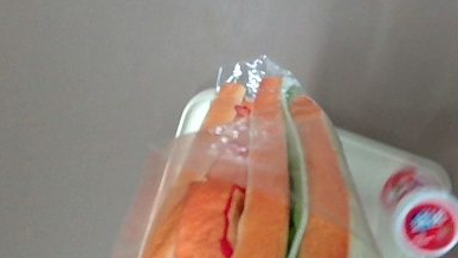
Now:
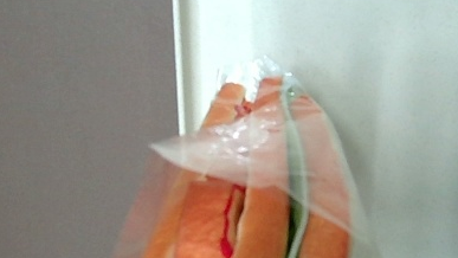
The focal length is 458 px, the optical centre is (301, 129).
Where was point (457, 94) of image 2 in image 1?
hidden
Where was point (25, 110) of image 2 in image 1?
[68, 159]
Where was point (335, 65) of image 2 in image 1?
hidden
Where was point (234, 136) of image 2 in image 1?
moved
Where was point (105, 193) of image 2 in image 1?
[98, 217]
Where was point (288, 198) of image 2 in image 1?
moved
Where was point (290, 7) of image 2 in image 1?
hidden
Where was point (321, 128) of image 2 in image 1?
moved
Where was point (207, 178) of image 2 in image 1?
moved
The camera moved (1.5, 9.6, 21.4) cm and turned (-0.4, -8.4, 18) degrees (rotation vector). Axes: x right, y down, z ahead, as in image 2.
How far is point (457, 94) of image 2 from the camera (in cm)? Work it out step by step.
Match in image 1: hidden, so can't triangulate
Depth by eye ≈ 23.3 cm
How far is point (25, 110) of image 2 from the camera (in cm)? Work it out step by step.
Match in image 1: (68, 159)
Lens distortion: small
With the camera's turn undone = (68, 159) rotated by (0.4, 8.4, -18) degrees = (165, 211)
Shift in x = 165 - 25 = 140 px
Pixels from centre = 165 - 301 = -136 px
Depth = (focal length * move right - pixels from centre * move ahead) / shift = (458 * 1.5 - (-136) * 21.4) / 140 = (687 - (-2910.4)) / 140 = 3597.4 / 140 = 25.7 cm
